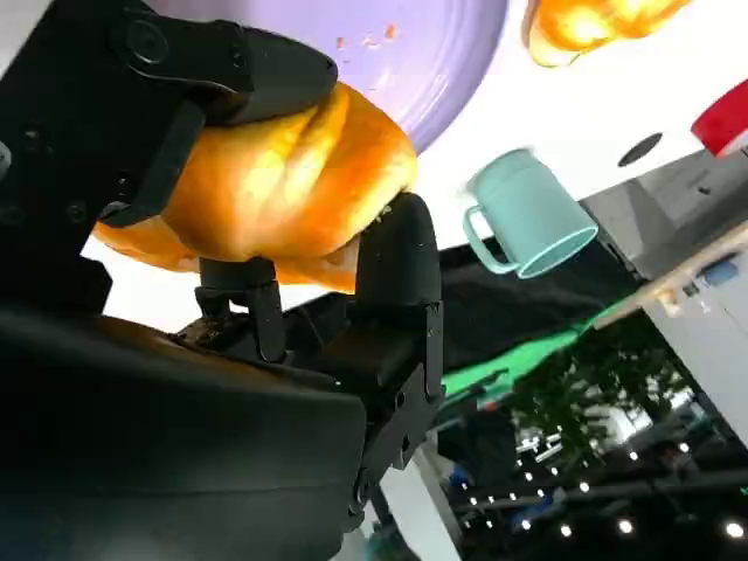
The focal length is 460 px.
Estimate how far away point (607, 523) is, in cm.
481.6
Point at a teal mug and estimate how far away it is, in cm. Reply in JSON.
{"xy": [541, 227], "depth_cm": 37.1}
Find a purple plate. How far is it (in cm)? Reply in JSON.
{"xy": [416, 57], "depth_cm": 23.9}
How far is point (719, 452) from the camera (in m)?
4.56
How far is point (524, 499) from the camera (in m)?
5.12
